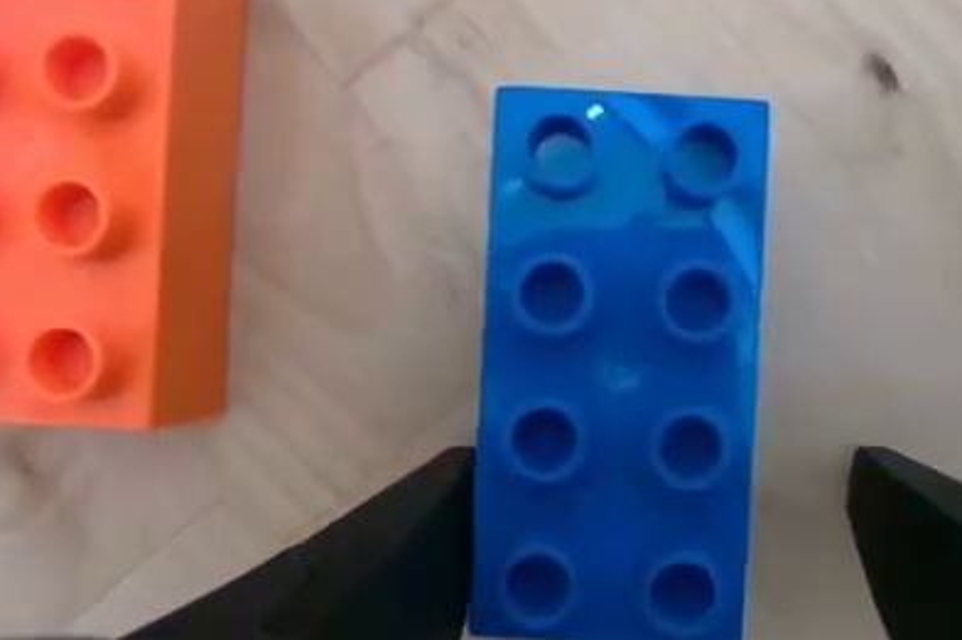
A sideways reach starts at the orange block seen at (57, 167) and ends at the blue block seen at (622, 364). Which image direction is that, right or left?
Right.
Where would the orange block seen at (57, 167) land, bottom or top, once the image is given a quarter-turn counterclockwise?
Bottom.
